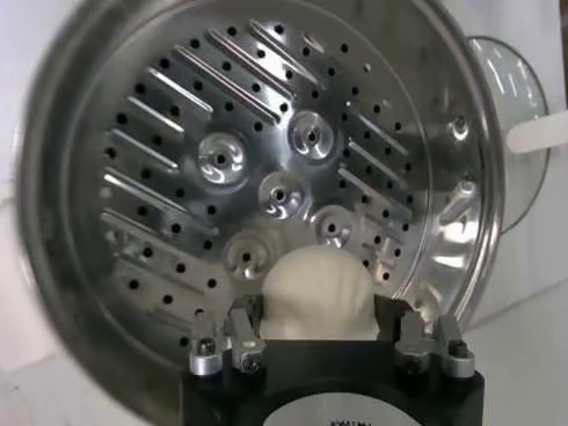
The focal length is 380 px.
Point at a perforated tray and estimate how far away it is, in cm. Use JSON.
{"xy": [240, 175], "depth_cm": 27.1}
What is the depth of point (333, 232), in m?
0.305
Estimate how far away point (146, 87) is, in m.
0.244
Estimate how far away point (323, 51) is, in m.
0.291
